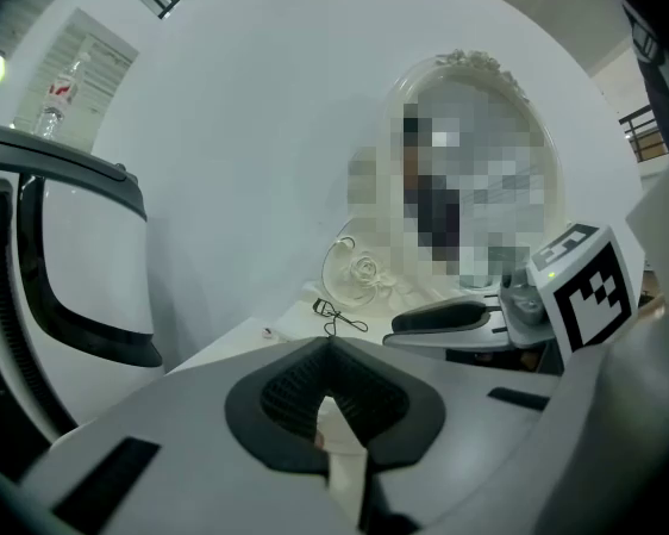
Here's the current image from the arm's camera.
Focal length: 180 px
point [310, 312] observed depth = 313 millimeters.
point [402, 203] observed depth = 318 millimeters.
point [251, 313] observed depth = 427 millimeters.
